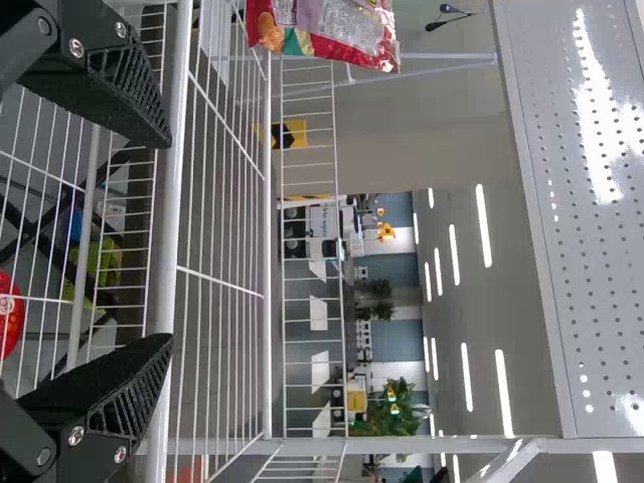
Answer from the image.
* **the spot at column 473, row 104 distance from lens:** 1.61 metres
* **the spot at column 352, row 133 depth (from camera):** 1.66 metres
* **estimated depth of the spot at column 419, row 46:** 1.70 metres
